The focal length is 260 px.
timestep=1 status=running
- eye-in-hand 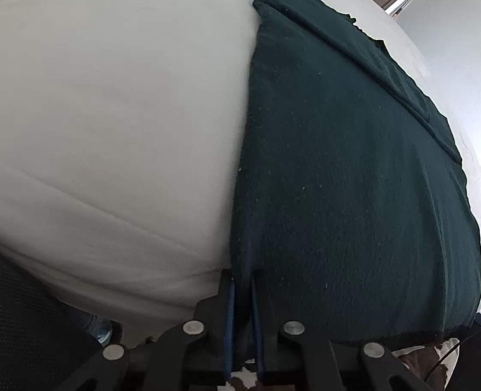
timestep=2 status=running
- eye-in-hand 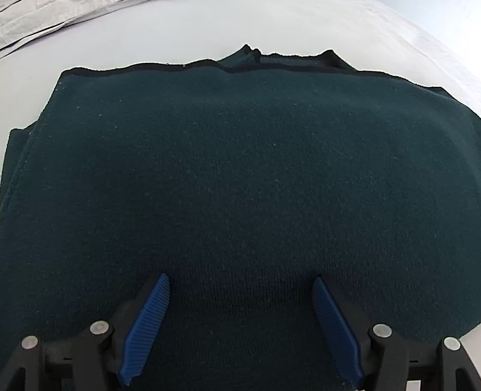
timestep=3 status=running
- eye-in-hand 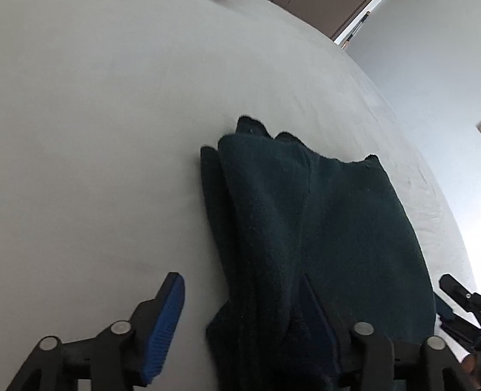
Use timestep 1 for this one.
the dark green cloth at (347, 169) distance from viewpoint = 7.0in
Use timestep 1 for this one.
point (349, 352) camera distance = 2.6in
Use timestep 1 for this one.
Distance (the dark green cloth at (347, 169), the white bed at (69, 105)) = 7.1in
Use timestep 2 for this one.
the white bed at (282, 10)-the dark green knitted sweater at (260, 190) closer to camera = The dark green knitted sweater
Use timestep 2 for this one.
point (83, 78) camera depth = 7.6in
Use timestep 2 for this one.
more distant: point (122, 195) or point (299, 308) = Point (122, 195)
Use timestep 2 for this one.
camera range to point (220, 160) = 5.5in
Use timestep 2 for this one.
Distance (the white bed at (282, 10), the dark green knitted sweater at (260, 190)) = 18.7in
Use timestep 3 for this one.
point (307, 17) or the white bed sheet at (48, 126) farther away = Point (307, 17)
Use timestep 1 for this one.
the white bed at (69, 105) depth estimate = 4.3in
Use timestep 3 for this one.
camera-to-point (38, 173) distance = 5.4in
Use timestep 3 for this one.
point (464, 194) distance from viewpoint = 47.0in
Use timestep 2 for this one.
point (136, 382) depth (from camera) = 3.3in
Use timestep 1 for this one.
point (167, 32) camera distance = 6.4in
